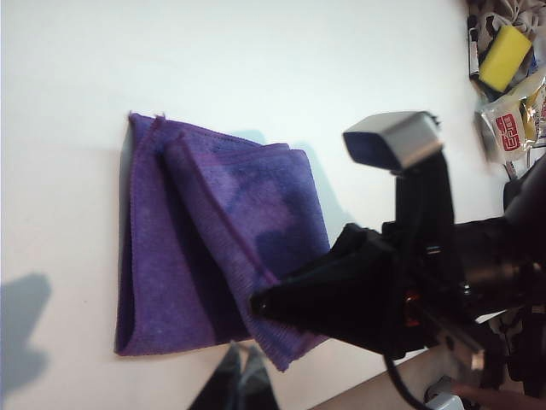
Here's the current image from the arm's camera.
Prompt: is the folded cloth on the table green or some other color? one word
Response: purple

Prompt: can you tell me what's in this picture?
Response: a black robot gripper is over a folded piece of fabric on a white table, with a yellow block and a clear plastic packet among other clutter off to the right.

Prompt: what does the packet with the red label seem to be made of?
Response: clear plastic

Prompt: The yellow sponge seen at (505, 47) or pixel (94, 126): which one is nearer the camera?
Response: pixel (94, 126)

